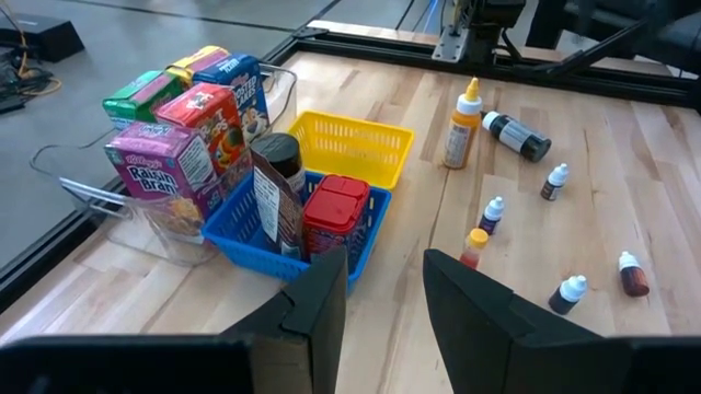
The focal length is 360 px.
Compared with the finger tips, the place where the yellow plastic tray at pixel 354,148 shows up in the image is higher.
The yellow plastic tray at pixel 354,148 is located 0.375 metres from the end effector's fingertips.
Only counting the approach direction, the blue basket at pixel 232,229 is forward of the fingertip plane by 0.224 metres.
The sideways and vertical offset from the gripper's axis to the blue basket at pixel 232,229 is 0.131 metres to the left and 0.092 metres down.
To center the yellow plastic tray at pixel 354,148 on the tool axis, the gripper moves 0.011 metres to the left and 0.041 metres down.
